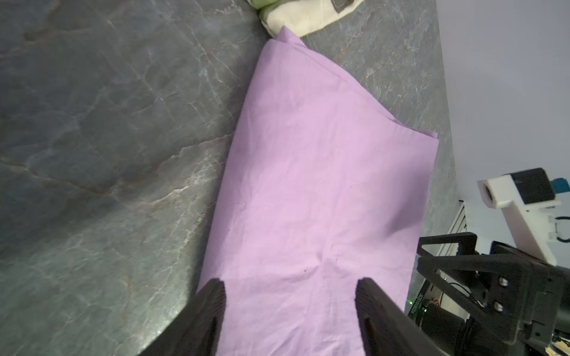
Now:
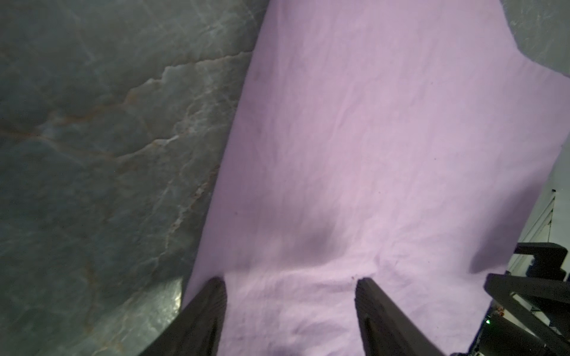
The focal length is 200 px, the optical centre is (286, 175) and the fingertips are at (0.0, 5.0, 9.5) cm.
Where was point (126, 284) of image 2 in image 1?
[150, 286]
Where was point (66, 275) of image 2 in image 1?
[115, 281]
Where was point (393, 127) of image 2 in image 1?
[317, 172]
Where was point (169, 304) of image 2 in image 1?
[178, 301]
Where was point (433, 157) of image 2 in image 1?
[349, 185]
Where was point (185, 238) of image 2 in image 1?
[190, 252]
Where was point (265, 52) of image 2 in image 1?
[241, 138]
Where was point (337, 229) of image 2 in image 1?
[291, 237]
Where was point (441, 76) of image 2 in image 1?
[343, 142]
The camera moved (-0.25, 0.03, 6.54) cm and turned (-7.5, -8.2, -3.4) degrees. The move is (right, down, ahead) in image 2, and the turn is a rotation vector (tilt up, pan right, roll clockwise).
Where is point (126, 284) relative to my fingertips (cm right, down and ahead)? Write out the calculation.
Match in image 1: (150, 286)
Lens distortion: small
Corrected for the turn = (150, 286) rotated by (7.5, 8.2, 3.4) degrees = (190, 241)
Parallax in x = 190 - 126 = 64 px
Pixels from centre = 190 - 286 = -96 px
Depth = (focal length × move right - pixels from centre × move ahead) / parallax = (200 × (-0.25) - (-96) × 6.54) / 64 = (-50 - (-627.84)) / 64 = 577.84 / 64 = 9.0 cm
Right of the camera ≈ -7.3 cm
Down from the camera ≈ 4.6 cm
From the fingertips = (right, down, depth) - fingertips = (-7.3, 4.6, 9.0) - (0.0, 5.0, 9.5) = (-7.3, -0.4, -0.5) cm
Between the fingers? no
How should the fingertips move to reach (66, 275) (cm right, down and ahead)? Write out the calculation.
Match in image 1: (115, 281)
Lens distortion: small
Corrected for the turn = (115, 281) rotated by (7.5, 8.2, 3.4) degrees = (162, 233)
Parallax in x = 162 - 66 = 96 px
Pixels from centre = 162 - 286 = -124 px
Depth = (focal length × move right - pixels from centre × move ahead) / parallax = (200 × (-0.25) - (-124) × 6.54) / 96 = (-50 - (-810.96)) / 96 = 760.96 / 96 = 7.9 cm
Right of the camera ≈ -8.8 cm
Down from the camera ≈ 3.7 cm
From the fingertips = (right, down, depth) - fingertips = (-8.8, 3.7, 7.9) - (0.0, 5.0, 9.5) = (-8.8, -1.3, -1.6) cm
Between the fingers? no
